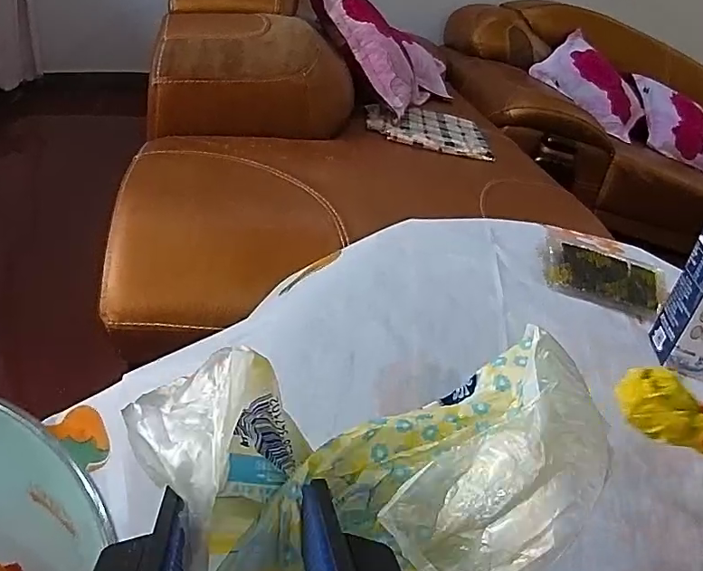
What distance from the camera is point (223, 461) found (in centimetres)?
10.4

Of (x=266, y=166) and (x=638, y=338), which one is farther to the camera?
(x=266, y=166)

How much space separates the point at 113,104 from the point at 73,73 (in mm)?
250

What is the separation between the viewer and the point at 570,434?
126 millimetres

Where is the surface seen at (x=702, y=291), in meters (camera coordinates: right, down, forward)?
(0.237, -0.005, 0.321)

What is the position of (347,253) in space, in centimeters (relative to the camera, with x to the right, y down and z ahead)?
(-0.2, -2.0, 35.1)

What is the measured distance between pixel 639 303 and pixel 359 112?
110.2cm

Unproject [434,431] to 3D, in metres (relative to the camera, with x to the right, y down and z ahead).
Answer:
(0.021, 0.035, 0.133)

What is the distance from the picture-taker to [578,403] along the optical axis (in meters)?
0.133

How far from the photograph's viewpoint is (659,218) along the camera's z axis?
1.982 meters

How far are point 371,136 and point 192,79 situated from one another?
417 millimetres

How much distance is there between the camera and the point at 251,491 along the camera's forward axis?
108 millimetres

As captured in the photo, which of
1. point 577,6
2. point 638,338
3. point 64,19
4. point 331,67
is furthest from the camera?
point 577,6

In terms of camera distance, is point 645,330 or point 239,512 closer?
point 239,512

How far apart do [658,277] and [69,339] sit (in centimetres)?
110.8

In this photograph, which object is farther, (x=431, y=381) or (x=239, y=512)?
(x=431, y=381)

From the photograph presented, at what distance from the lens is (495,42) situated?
7.177 ft

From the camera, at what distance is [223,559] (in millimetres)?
101

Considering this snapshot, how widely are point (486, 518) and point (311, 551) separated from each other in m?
0.043

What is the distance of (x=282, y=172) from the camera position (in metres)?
0.963

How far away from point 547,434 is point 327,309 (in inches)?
7.22

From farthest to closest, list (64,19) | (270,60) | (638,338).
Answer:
(64,19)
(270,60)
(638,338)

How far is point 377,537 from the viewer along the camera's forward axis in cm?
11.8
